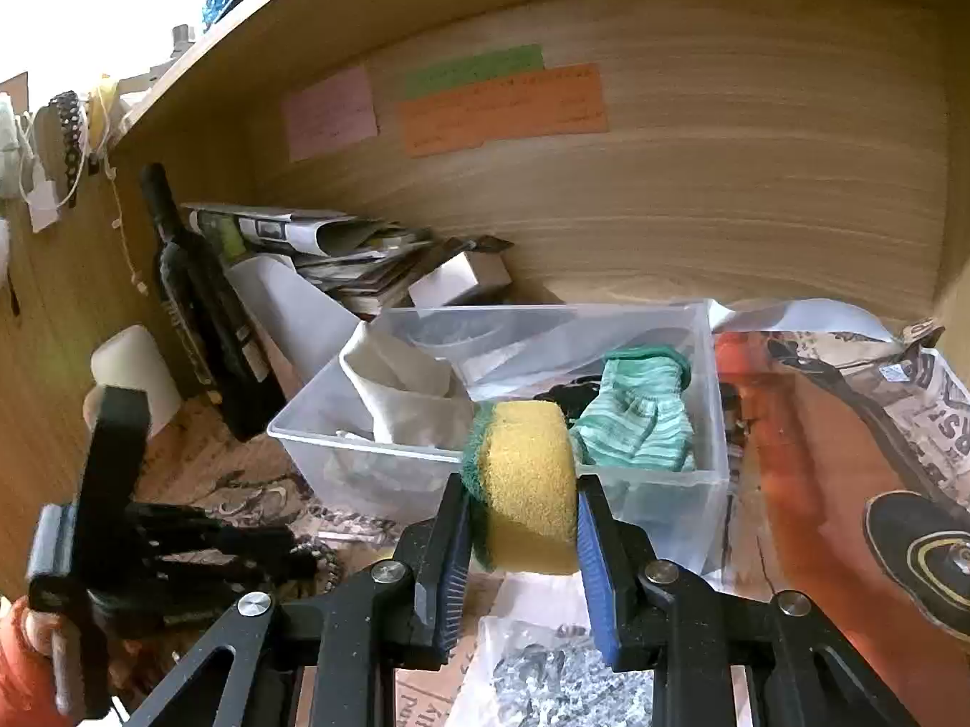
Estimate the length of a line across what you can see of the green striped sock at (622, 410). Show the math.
Physical span ≈ 5.6 cm
Edges: (583, 411), (686, 409)
Apparent span = √((686 − 583)² + (411 − 409)²) = 103 px
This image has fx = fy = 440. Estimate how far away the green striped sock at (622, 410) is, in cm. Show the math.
Distance = focal length × physical span / apparent span = 440 × 5.6 / 103 = 23.9 cm
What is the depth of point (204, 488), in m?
0.309
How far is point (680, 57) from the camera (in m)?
0.265
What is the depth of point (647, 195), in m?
0.346
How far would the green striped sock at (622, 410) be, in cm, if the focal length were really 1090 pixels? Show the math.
Distance = focal length × physical span / apparent span = 1090 × 5.6 / 103 = 59.3 cm
